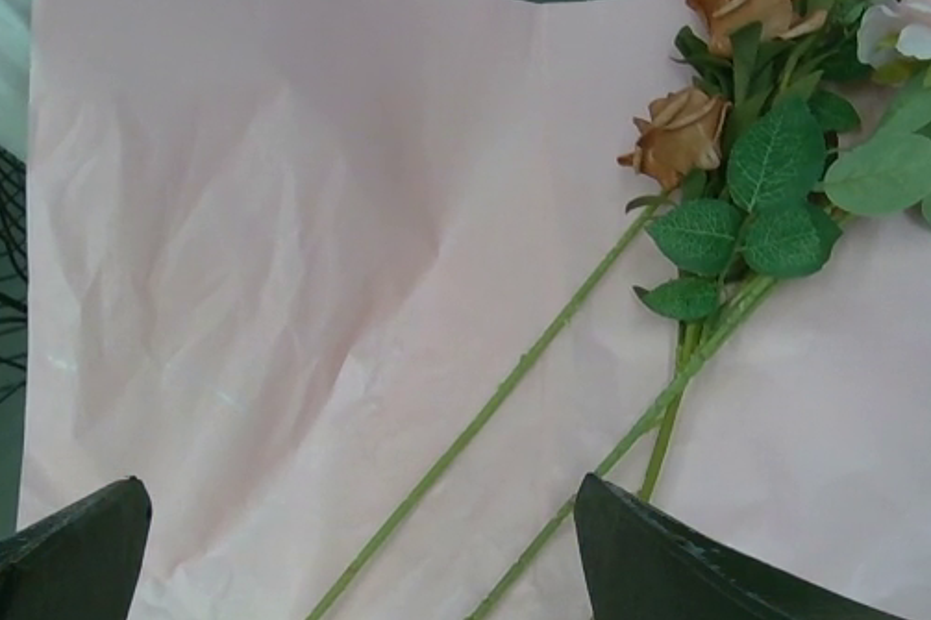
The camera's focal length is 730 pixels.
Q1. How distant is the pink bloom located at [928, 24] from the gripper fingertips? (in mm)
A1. approx. 302 mm

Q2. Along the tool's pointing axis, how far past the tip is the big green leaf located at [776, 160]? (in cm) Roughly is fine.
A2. approx. 19 cm

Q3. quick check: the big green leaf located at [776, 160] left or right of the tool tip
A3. right

